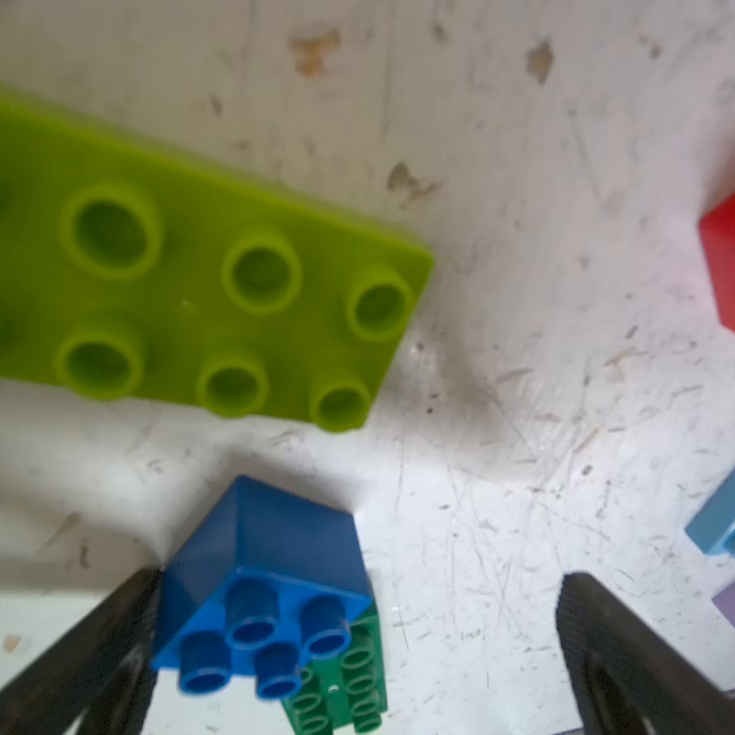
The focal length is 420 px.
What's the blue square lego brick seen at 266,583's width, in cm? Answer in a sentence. The real width of the blue square lego brick seen at 266,583 is roughly 4.1 centimeters.
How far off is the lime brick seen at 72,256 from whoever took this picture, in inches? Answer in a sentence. The lime brick seen at 72,256 sits 1.8 inches from the camera.
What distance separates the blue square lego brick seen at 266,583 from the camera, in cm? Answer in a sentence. Measured from the camera, the blue square lego brick seen at 266,583 is 7.7 centimeters away.
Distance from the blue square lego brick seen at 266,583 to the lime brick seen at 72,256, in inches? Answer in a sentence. Measured point to point, the lime brick seen at 72,256 and the blue square lego brick seen at 266,583 are 2.4 inches apart.
